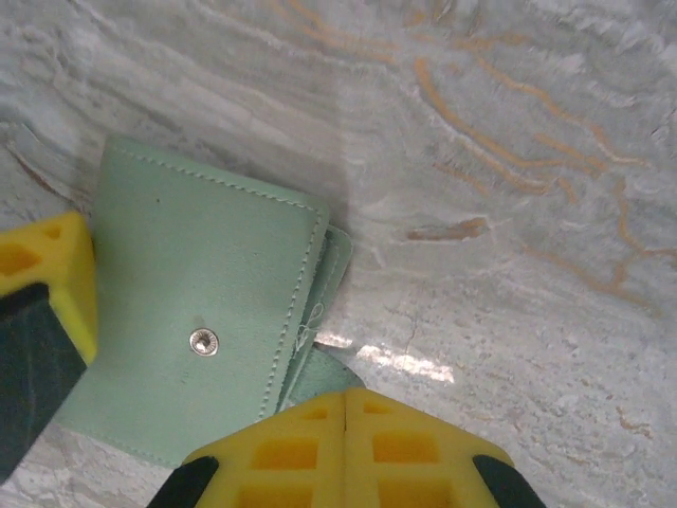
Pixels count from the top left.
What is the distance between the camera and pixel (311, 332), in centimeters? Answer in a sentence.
In this image, the depth of pixel (311, 332) is roughly 13.6 centimeters.
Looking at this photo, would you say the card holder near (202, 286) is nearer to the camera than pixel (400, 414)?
no
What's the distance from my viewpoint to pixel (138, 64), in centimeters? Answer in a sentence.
In camera coordinates, pixel (138, 64) has a depth of 12.6 centimeters.
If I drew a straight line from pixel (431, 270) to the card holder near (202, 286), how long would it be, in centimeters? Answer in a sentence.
Going straight from pixel (431, 270) to the card holder near (202, 286) covers 7.1 centimeters.
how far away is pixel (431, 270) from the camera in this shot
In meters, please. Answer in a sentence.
From the viewpoint of this photo, pixel (431, 270) is 0.130 meters away.
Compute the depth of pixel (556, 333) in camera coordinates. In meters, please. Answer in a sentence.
The distance from the camera to pixel (556, 333) is 0.130 meters.
